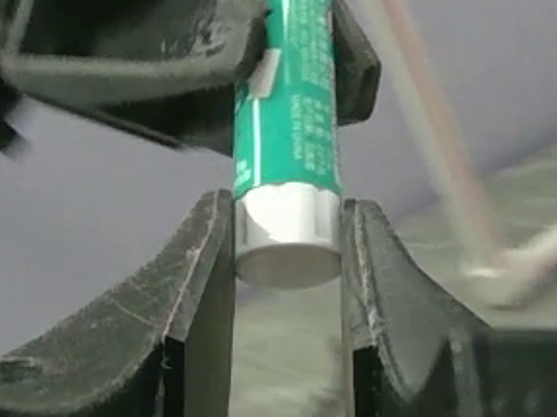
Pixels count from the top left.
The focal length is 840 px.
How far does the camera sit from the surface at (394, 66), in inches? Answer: 22.4
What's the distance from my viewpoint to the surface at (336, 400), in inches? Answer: 28.4
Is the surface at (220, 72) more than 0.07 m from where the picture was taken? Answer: Yes
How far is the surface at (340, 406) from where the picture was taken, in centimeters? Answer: 71.5
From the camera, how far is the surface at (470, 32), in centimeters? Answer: 78.6
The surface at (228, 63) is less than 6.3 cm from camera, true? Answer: No
